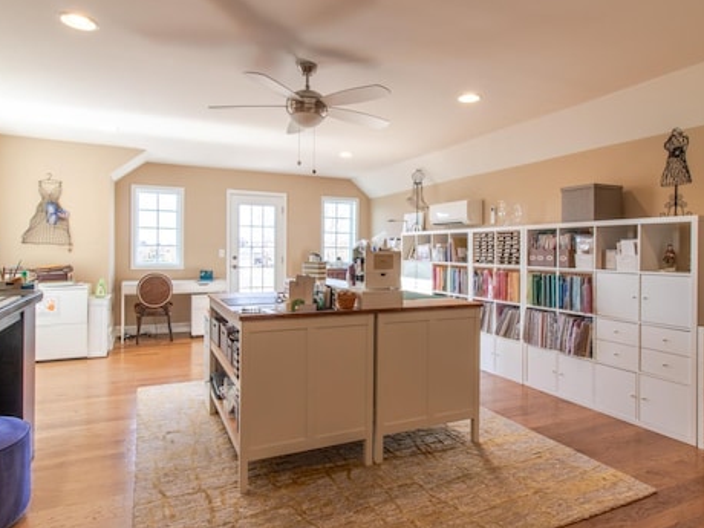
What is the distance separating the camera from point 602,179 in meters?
4.01

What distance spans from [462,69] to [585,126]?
1.50 m

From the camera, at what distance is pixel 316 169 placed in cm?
735

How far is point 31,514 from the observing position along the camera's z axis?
2.29 metres

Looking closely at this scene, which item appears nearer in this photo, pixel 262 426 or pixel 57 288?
pixel 262 426

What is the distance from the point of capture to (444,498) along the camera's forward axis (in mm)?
2359

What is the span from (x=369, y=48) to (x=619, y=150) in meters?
2.40

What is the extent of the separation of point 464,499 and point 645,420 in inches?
73.4

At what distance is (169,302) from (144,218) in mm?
1426

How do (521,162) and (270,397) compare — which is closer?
(270,397)

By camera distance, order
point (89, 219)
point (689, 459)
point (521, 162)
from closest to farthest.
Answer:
point (689, 459), point (521, 162), point (89, 219)

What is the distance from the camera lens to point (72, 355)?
5371 mm

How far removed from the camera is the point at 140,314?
6.22 metres

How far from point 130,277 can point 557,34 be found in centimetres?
620

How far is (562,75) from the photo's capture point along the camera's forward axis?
3.28 metres

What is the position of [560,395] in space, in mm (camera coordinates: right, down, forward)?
(1869, 1175, 4001)

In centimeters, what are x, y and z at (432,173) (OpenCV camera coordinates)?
(111, -123, 625)

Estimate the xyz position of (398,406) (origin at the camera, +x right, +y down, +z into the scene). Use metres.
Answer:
(0.30, 0.89, 2.85)

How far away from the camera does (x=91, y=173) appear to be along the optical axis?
5.84 m

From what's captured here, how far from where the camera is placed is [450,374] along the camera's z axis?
299 centimetres

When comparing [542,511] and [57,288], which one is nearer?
[542,511]

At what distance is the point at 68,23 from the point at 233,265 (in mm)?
4860

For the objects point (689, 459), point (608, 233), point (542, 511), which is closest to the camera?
point (542, 511)
